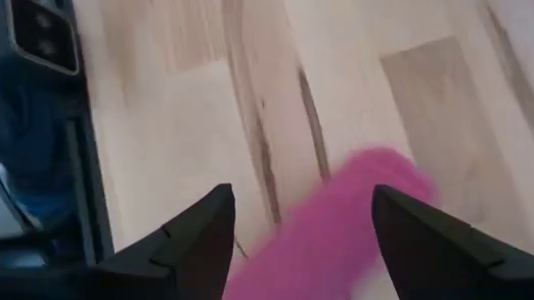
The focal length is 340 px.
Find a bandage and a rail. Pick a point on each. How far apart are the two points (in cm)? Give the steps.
Bandage: pixel (329, 238), depth: about 17.7 cm
Rail: pixel (85, 167), depth: about 21.7 cm
Offset across the image: about 15.7 cm
Depth offset = 21.7 - 17.7 = 4.0 cm
Straight-line distance = sqrt(offset across the image^2 + depth offset^2) = sqrt(15.7^2 + 4.0^2) = 16.2 cm
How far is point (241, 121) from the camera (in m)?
0.20
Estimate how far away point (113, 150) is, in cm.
21.2
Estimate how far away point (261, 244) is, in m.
0.19
